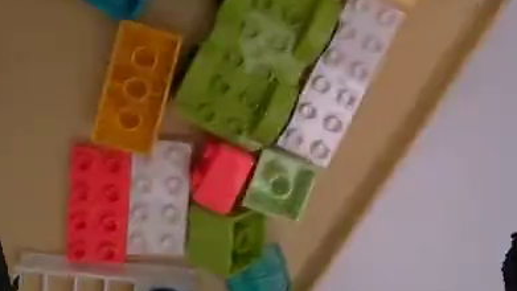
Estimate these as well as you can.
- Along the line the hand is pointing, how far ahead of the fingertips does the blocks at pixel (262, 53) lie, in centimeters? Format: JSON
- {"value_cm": 17.2}
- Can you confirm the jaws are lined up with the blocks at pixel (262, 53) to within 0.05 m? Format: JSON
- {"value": true}
